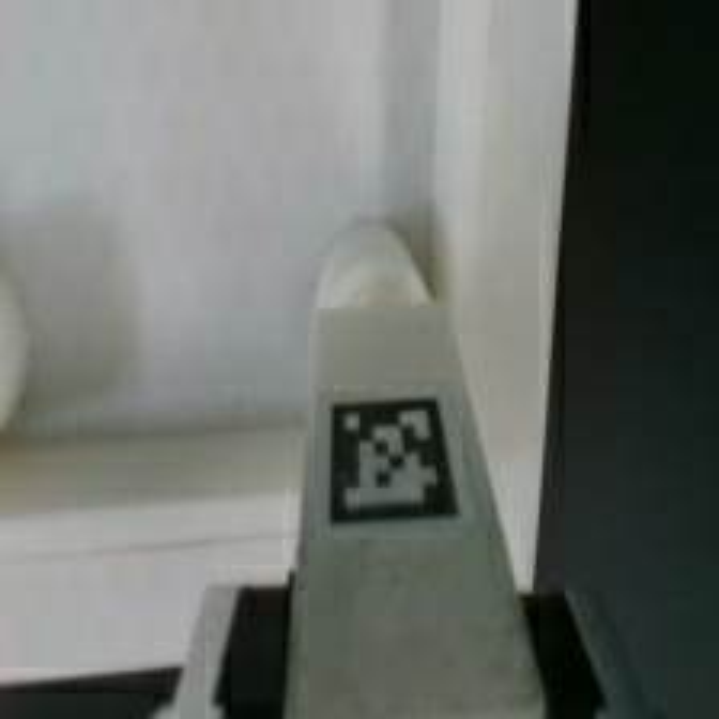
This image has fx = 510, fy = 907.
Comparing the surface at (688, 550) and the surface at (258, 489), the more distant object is the surface at (688, 550).
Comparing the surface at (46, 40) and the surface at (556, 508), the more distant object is the surface at (556, 508).
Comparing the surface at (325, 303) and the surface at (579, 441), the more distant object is the surface at (579, 441).
